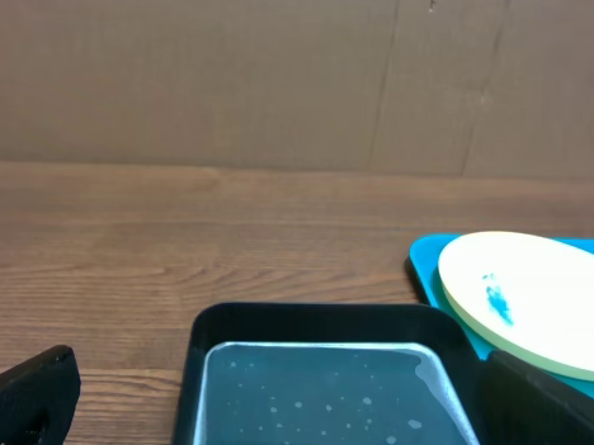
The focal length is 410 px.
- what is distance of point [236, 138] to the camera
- 0.60 m
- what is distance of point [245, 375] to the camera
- 0.28 m
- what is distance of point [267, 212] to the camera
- 0.50 m
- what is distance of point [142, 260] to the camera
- 0.40 m
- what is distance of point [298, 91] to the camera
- 0.57 m
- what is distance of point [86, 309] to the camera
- 0.33 m
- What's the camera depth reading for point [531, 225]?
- 0.52 m
